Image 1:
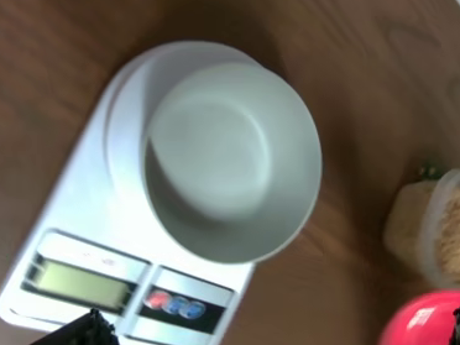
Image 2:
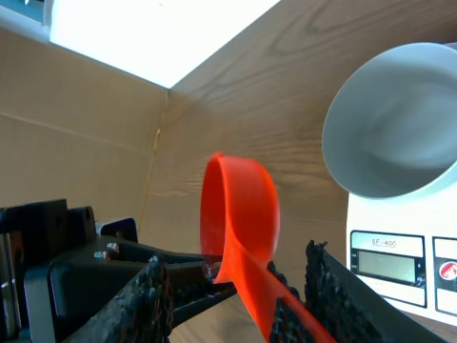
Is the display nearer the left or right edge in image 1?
left
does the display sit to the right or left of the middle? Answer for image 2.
right
